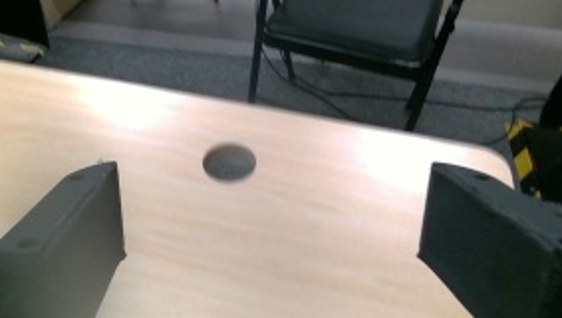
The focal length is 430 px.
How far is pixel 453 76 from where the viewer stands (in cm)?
165.8

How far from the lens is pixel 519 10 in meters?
1.492

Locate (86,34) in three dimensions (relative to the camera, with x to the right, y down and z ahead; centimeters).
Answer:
(-85.8, -54.9, 181.9)

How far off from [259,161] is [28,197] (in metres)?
0.207

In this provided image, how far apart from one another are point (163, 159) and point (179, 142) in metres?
0.027

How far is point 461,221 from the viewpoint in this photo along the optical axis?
0.300ft

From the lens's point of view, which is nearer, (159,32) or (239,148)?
(239,148)

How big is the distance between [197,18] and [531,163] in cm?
141.8

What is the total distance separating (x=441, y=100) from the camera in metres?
1.558

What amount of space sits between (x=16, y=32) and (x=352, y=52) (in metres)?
1.174

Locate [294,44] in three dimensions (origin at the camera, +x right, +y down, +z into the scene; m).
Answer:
(0.031, -0.276, 1.052)

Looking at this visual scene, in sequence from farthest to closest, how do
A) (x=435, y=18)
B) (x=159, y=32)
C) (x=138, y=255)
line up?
(x=159, y=32) > (x=435, y=18) > (x=138, y=255)

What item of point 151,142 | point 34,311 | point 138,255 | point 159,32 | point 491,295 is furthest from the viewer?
point 159,32

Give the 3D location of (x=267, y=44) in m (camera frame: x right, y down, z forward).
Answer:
(-0.037, -0.284, 1.079)

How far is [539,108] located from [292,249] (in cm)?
151.7

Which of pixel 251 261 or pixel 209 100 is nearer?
pixel 251 261

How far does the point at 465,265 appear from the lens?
9.1 cm

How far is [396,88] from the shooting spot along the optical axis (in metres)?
1.576

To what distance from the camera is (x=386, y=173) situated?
0.402 m

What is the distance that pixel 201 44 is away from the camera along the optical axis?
1.795 meters

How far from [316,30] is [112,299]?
85.8cm

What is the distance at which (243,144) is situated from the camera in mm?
416
